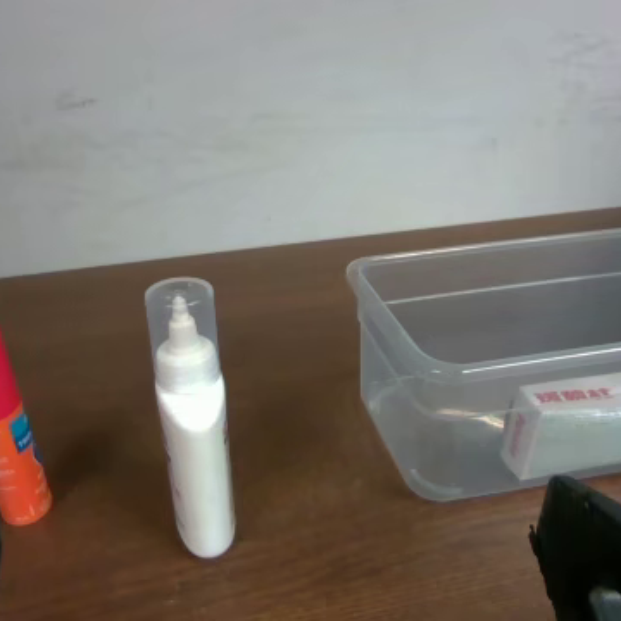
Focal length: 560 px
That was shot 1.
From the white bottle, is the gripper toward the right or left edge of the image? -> right
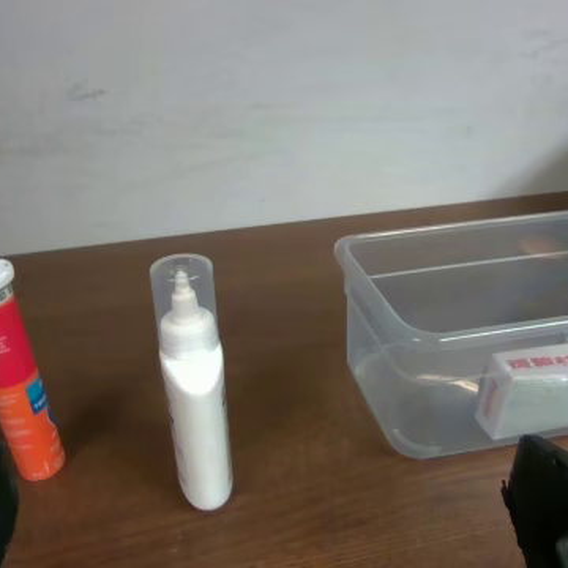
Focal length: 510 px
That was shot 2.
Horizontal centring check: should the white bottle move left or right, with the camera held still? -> right
